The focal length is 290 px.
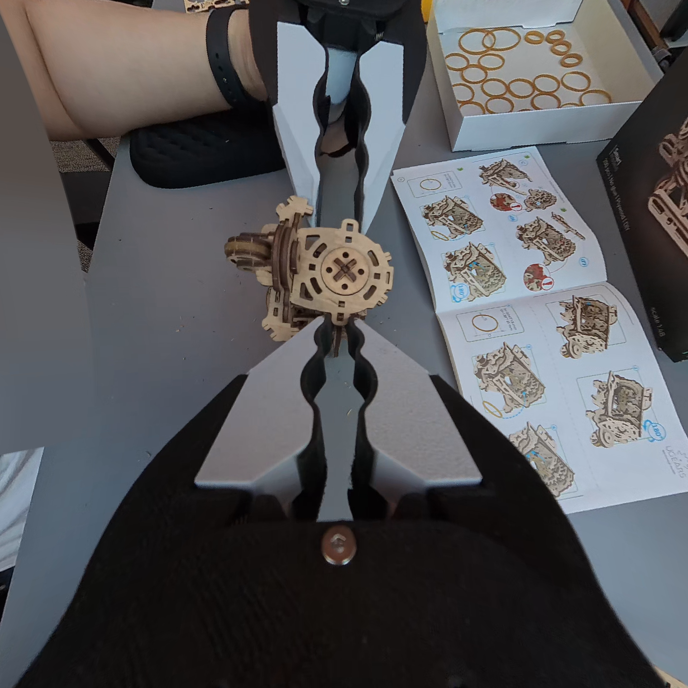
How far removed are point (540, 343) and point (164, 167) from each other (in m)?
0.36

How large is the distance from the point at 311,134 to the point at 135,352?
210mm

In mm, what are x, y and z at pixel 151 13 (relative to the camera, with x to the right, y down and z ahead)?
(-161, -277, 241)

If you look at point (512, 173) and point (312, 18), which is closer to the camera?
point (312, 18)

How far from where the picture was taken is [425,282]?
24.3cm

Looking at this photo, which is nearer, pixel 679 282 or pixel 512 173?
pixel 679 282

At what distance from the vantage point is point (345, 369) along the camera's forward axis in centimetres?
22.4

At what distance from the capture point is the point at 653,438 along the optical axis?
0.20 m

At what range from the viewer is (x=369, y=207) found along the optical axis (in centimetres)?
16.1

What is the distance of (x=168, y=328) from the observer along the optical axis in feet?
0.79

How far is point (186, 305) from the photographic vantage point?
0.25 metres

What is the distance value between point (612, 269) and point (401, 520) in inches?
11.59

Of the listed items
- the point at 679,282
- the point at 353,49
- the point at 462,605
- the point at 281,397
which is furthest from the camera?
the point at 679,282

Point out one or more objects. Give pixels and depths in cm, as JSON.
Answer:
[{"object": "open instruction booklet", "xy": [521, 297], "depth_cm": 23.3}, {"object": "disc", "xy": [344, 270], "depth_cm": 14.4}, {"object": "dark product box", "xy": [651, 223], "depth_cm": 22.0}]

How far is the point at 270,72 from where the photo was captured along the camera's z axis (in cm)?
14.6

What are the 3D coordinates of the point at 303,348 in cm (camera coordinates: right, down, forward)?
(-1.5, 0.2, 10.9)

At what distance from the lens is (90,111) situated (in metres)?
0.27

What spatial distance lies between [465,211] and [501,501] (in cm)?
25.3
